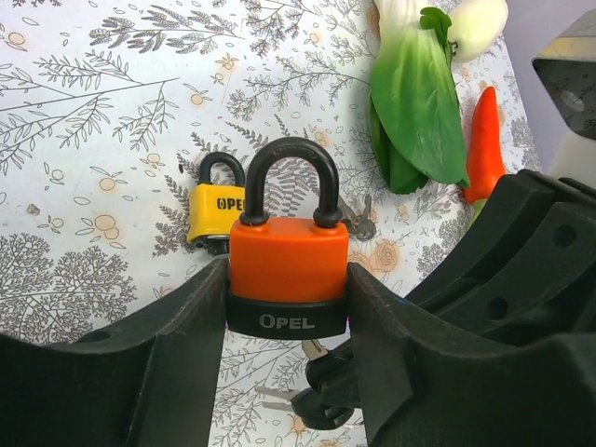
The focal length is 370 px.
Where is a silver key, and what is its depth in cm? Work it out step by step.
Position in the image: (313, 348)
Edge pixels: (303, 350), (327, 350)
Size in pixels = 327 - 303 = 24 px
Actual size ~ 1.1 cm
Distance = focal length * actual size / size in pixels = 370 * 1.1 / 24 = 17.0 cm
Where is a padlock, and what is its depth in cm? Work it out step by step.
Position in the image: (289, 261)
Edge pixels: (286, 339), (291, 137)
Size in pixels = sqrt((291 - 286)**2 + (339 - 137)**2) = 202 px
Actual size ~ 7.0 cm
Distance = focal length * actual size / size in pixels = 370 * 7.0 / 202 = 12.8 cm
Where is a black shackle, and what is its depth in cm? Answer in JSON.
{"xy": [291, 146], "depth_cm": 11.7}
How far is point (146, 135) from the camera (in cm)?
24.0
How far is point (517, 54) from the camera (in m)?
0.52
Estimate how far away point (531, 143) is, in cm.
49.9
